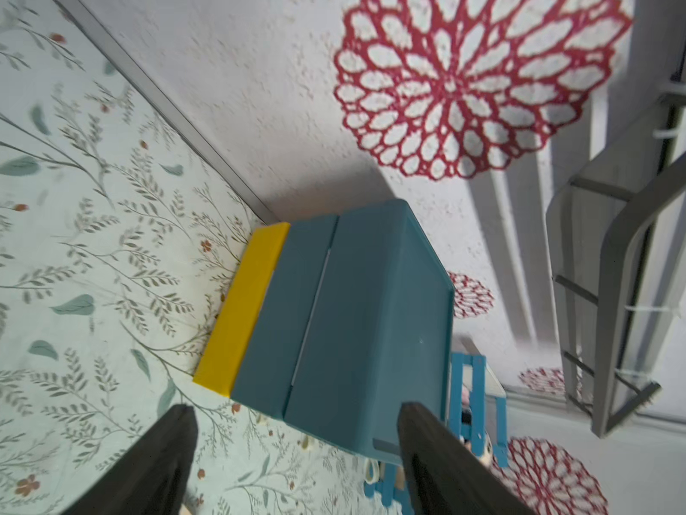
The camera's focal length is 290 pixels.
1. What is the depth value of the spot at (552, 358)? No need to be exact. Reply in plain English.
The distance from the camera to the spot at (552, 358) is 0.64 metres.
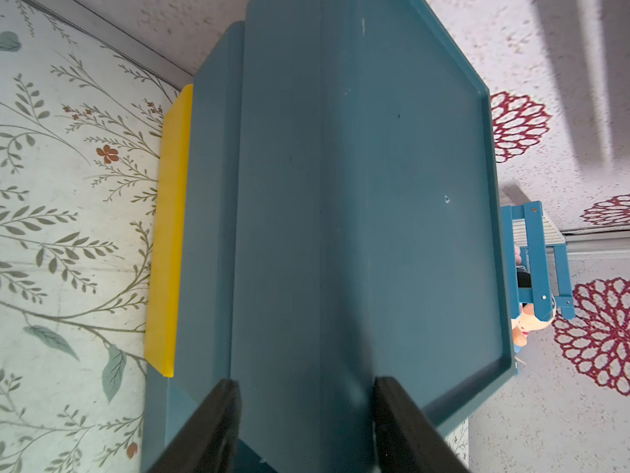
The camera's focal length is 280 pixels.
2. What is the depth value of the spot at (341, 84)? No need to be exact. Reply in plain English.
The distance from the camera to the spot at (341, 84) is 0.11 metres.
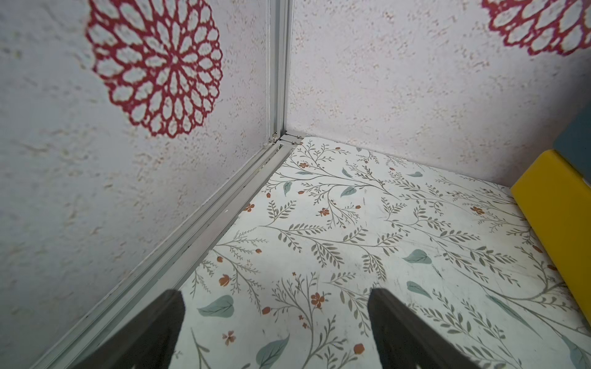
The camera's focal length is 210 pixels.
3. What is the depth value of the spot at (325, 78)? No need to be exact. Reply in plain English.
The distance from the camera to the spot at (325, 78) is 0.40 metres.
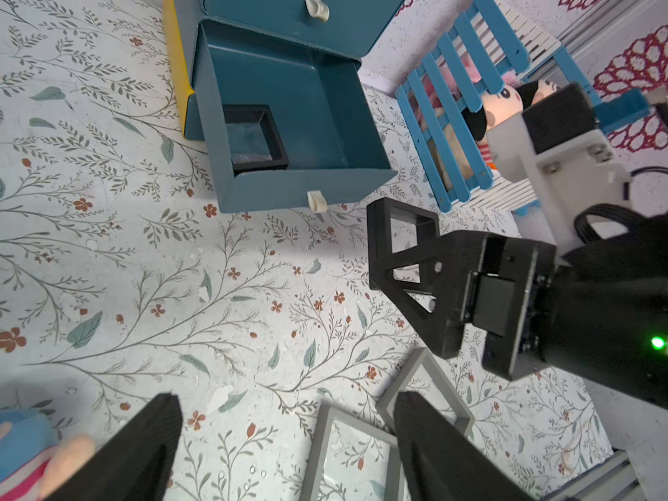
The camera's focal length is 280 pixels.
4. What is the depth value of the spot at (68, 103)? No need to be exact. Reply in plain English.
The distance from the camera to the spot at (68, 103) is 0.27 metres.
